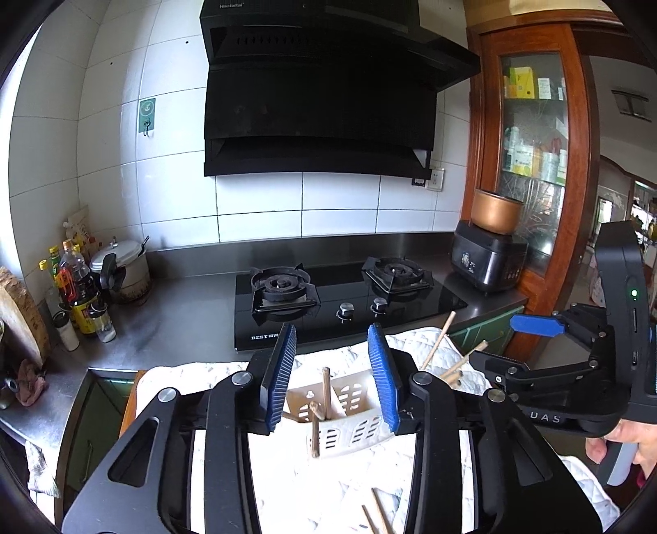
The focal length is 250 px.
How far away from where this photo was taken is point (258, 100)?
0.673 meters

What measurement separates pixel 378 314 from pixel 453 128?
98.1 centimetres

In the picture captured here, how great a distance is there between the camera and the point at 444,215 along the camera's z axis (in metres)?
1.191

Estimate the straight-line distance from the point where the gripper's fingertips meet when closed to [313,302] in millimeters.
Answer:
639

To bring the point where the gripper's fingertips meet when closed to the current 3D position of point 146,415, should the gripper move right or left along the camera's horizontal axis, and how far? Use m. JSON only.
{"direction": "left", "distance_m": 0.057}

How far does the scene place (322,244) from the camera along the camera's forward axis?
103.0cm

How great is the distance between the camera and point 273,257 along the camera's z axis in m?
0.987

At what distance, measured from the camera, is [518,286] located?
0.909 m

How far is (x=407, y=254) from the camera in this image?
117.2 cm

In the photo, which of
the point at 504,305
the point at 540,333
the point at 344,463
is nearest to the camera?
the point at 540,333

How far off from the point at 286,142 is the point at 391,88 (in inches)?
18.14

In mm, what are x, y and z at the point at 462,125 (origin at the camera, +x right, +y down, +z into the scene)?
(669, -714, 1021)

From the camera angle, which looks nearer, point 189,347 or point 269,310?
point 189,347

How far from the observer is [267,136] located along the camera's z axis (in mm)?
770

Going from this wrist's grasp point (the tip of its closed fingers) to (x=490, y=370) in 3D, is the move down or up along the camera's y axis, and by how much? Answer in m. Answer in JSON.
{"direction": "down", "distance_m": 0.043}

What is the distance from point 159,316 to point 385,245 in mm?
941

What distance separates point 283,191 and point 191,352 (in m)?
0.652

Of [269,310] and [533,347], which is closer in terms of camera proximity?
[269,310]

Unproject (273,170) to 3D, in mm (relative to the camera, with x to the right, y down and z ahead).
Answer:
(-201, -329, 813)

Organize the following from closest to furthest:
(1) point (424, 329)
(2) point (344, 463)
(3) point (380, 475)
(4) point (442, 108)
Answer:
(3) point (380, 475) → (2) point (344, 463) → (1) point (424, 329) → (4) point (442, 108)

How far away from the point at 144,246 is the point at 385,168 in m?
0.968

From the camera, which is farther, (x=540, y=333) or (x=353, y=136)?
(x=353, y=136)

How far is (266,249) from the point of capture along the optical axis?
96.4 cm

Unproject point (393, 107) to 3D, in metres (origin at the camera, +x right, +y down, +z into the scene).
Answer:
(0.235, -0.604, 0.813)

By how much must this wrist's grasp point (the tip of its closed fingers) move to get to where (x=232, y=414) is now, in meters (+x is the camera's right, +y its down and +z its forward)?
(-0.029, 0.009, -0.070)

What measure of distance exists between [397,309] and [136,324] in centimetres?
82.1

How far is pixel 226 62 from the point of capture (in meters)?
0.567
